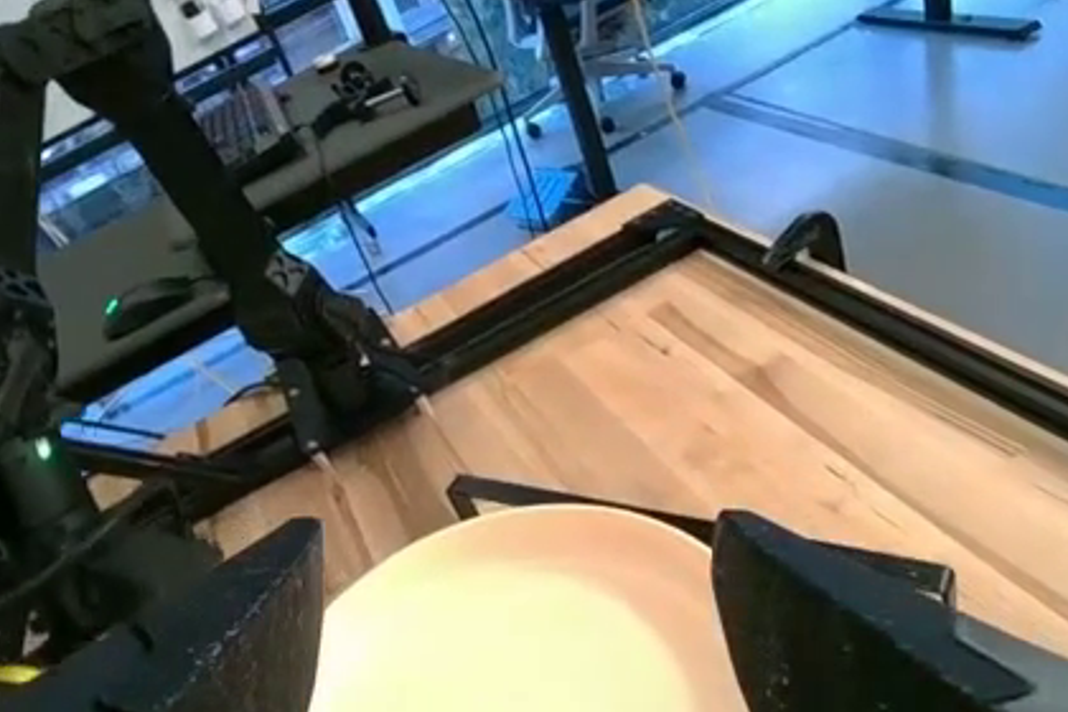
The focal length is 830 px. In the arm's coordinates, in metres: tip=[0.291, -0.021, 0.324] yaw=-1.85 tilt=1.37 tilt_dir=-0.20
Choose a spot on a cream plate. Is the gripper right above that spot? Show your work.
Cream plate: pixel (532, 687)
Spot straight below the gripper: below the image
Error right in the image ≈ -0.047 m
Error up in the image ≈ 0.111 m
Image right, in the arm's axes = (cos(yaw), sin(yaw)) = (cos(-1.85), sin(-1.85)) = (-0.276, -0.961)
Image up, in the arm's axes = (-sin(yaw), cos(yaw)) = (0.961, -0.276)
Move = error right × image right + error up × image up = -0.047 × (-0.276, -0.961) + 0.111 × (0.961, -0.276) = (0.120, 0.015) m
New position = tip + move = (0.291, -0.021) + (0.120, 0.015) = (0.411, -0.006) m
Distance to move = √(0.120² + 0.015²) = 0.121 m
Lined up (within 0.02 m)? 0.121 ≥ 0.02, so no
